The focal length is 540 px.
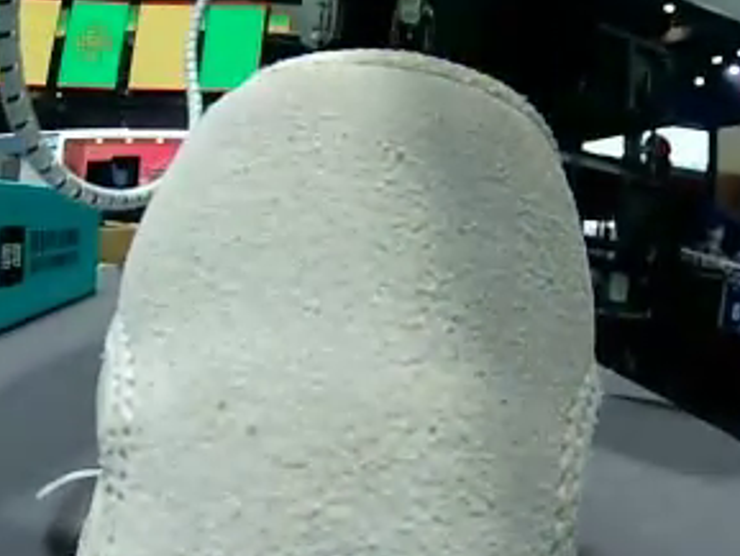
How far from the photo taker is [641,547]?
0.184 metres

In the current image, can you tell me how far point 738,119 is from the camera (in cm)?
302.3

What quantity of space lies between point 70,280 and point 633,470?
2.006 ft

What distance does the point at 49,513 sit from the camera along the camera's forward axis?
16.1cm

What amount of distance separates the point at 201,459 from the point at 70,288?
64.1 centimetres

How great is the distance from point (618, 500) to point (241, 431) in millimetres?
239

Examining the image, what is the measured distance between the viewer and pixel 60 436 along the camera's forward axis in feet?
0.750

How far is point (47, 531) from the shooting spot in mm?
149

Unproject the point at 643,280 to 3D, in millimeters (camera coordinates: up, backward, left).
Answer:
(39, -2673, -1475)

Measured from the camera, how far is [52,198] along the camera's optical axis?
0.514 meters

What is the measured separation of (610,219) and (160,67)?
4182mm

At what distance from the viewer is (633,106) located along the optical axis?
8.211ft

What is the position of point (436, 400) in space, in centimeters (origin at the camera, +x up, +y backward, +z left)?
(-1.2, -5.4, -0.7)

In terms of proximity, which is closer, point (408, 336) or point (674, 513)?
point (408, 336)

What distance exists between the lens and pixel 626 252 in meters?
2.711

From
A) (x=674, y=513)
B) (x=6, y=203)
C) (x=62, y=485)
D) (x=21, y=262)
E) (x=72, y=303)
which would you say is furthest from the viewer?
(x=72, y=303)

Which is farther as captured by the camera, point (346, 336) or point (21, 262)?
point (21, 262)

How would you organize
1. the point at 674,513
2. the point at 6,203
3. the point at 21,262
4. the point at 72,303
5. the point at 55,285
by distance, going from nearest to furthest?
the point at 674,513 → the point at 6,203 → the point at 21,262 → the point at 55,285 → the point at 72,303

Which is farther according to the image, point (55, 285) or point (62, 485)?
point (55, 285)

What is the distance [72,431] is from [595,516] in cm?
25.7

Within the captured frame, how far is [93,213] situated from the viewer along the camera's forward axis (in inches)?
25.57

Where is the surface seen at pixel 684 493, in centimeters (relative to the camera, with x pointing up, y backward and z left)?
(-10.6, -23.9, -17.2)

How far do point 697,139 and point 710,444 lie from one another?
3.622m
